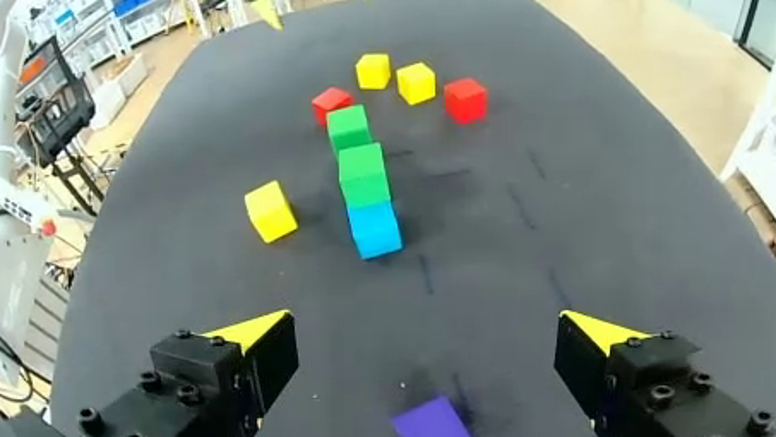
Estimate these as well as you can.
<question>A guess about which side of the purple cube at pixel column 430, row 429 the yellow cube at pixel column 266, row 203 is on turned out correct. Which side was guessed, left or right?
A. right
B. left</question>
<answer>B</answer>
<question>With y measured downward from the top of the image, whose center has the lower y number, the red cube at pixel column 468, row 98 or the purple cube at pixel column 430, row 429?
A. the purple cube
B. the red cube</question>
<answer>B</answer>
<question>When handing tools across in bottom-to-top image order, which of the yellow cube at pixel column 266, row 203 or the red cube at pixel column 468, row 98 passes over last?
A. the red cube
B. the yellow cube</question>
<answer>A</answer>
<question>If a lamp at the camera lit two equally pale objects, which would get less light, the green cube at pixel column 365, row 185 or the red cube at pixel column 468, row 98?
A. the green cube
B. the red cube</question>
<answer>B</answer>
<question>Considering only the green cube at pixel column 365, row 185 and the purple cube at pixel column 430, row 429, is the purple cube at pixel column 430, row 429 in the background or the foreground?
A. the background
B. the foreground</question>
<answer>B</answer>
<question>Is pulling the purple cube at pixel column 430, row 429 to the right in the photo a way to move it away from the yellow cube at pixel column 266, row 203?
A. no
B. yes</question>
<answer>B</answer>
